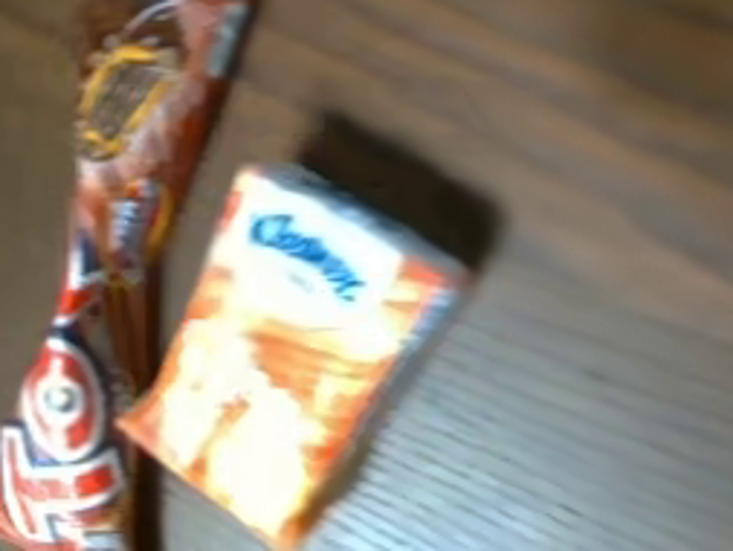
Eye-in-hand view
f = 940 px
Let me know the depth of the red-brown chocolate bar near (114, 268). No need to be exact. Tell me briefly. It's 22 centimeters away.
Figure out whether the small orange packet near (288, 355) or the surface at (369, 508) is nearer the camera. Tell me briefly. That's the small orange packet near (288, 355).
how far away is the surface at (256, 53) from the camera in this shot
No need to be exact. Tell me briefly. Roughly 23 centimeters from the viewpoint.
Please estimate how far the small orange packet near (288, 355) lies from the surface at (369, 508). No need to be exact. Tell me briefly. The distance is about 5 centimeters.
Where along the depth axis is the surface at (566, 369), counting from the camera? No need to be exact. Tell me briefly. I'd say 21 centimeters.
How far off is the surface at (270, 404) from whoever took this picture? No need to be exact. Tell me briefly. The camera is 20 centimeters from the surface at (270, 404).
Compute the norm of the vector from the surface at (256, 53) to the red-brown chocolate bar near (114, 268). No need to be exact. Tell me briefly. About 6 centimeters apart.
